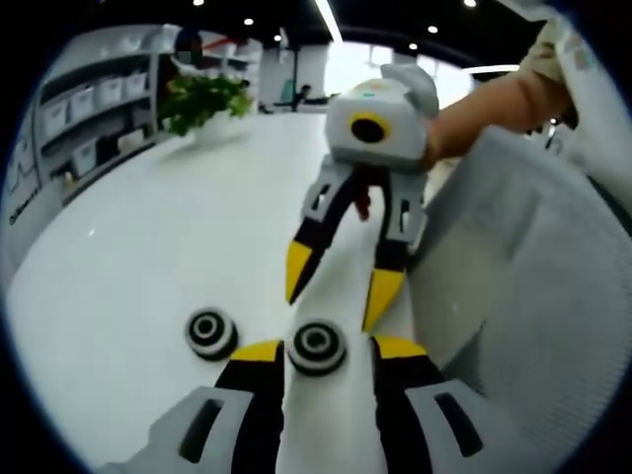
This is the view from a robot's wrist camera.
Measured from the camera, the spot at (249, 215) is 0.284 metres away.
Of the spot at (346, 321) and the spot at (197, 384), the camera is closer to the spot at (197, 384).
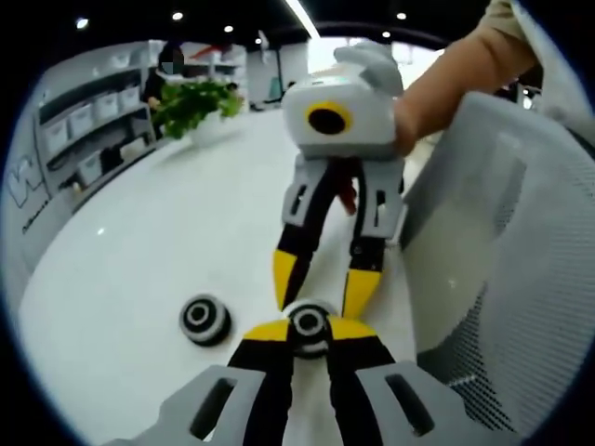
Measured from the camera, the spot at (209, 74) is 2.206 metres away.
Of the spot at (286, 328) and the spot at (185, 98), the camera is closer to the spot at (286, 328).
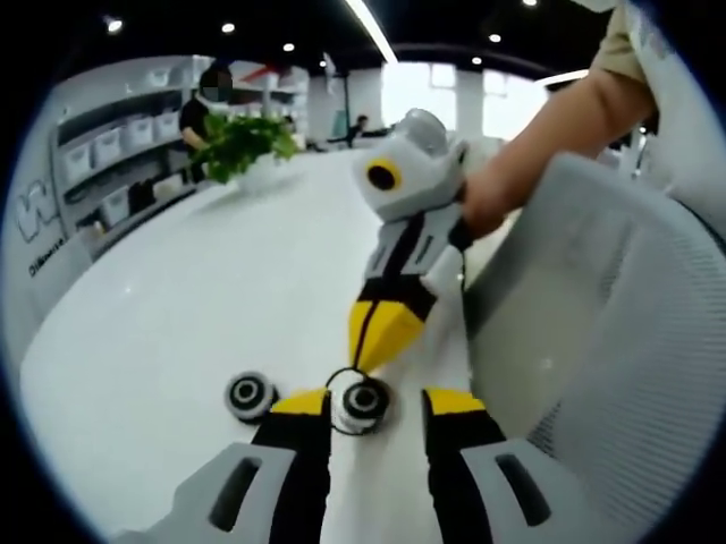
Measured from the camera, the spot at (245, 260) is 0.346 metres away.
Of the spot at (401, 385) and the spot at (415, 101), the camera is closer to the spot at (401, 385).
